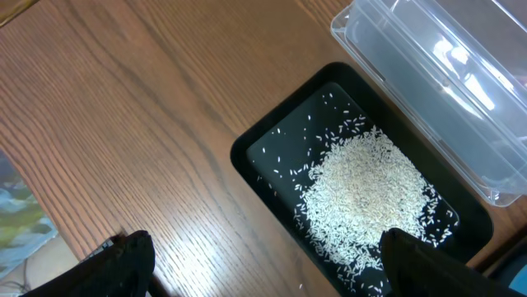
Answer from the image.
Query: Ignoring left-right and up-down, how far ahead of the fingers along the approach axis is the black tray at (311,111)?
Result: About 27.1 centimetres.
Query: Compared with the jaws, is the black tray at (311,111) on the left or the right?
Result: Right, I think.
